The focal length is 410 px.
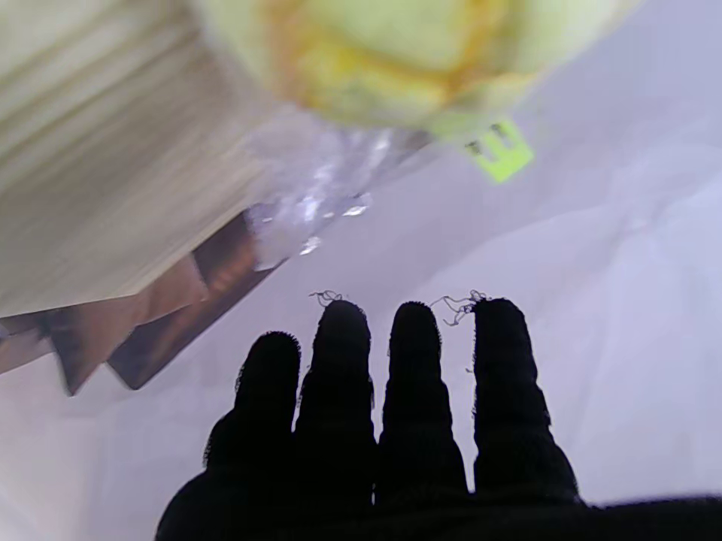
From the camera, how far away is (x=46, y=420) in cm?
43.4

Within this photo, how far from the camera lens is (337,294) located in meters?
0.380

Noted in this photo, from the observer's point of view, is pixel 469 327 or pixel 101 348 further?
pixel 101 348

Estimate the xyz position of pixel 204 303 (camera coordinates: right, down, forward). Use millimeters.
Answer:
(-149, 31, 406)

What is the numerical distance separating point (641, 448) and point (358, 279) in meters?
0.305

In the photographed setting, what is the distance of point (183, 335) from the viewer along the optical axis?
41.0cm

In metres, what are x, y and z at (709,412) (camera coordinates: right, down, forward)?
(0.318, 0.129, 0.348)

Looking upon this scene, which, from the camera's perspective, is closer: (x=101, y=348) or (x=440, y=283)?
(x=440, y=283)

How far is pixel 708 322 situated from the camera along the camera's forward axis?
1.110ft

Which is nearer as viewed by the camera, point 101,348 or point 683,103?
point 683,103

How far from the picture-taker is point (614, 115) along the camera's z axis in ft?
1.116

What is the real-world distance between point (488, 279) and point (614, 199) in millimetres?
128

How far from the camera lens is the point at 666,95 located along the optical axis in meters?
0.334

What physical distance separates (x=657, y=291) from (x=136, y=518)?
0.550 meters

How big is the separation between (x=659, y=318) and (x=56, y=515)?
2.030 ft

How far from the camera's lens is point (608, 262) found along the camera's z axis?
0.345m

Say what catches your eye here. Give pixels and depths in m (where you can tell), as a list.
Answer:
- bun [392, 52]
- clip [500, 152]: 0.355 m

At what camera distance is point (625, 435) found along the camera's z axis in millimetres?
359
